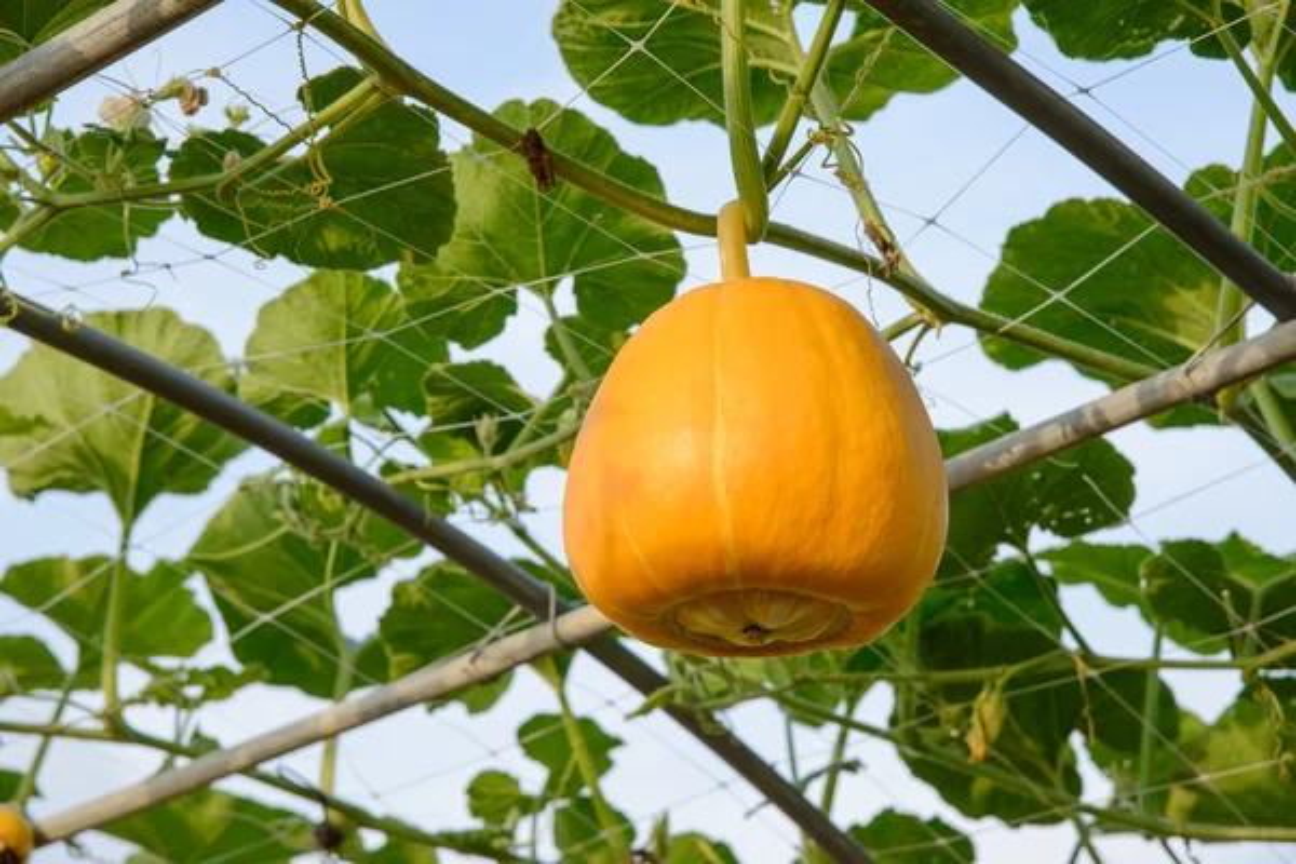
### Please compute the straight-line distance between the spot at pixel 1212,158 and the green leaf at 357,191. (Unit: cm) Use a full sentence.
The straight-line distance between the spot at pixel 1212,158 and the green leaf at 357,191 is 62.0 centimetres.

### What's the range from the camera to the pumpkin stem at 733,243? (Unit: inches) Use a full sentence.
The pumpkin stem at 733,243 lies at roughly 45.4 inches from the camera.

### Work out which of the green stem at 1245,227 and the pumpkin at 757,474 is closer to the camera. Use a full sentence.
Of the green stem at 1245,227 and the pumpkin at 757,474, the shallower in depth is the pumpkin.

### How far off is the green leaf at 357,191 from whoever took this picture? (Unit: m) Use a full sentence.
From the viewpoint of this photo, the green leaf at 357,191 is 1.484 metres away.

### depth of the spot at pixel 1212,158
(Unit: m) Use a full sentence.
The spot at pixel 1212,158 has a depth from the camera of 1.748 metres.

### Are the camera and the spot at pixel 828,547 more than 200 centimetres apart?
no

